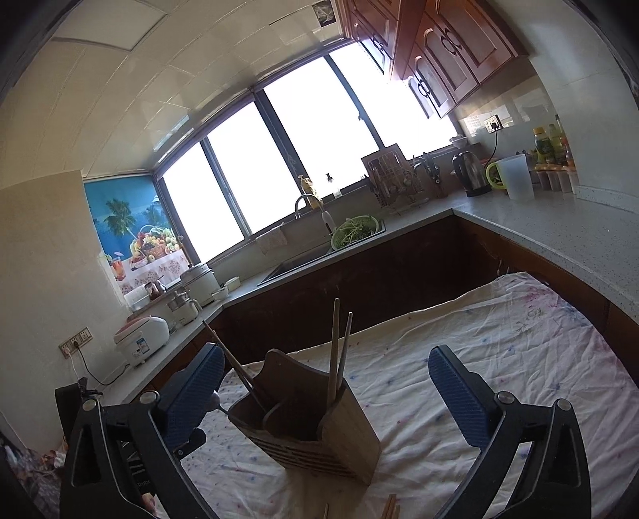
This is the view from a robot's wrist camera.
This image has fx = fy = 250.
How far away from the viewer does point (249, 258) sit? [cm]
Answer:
195.2 cm
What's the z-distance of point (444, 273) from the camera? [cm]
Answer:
114.4 cm
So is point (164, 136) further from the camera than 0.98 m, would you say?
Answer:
Yes
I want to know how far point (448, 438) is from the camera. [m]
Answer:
0.223 m
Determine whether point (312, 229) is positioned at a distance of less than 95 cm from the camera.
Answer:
No
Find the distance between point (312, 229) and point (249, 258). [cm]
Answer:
60.4 cm
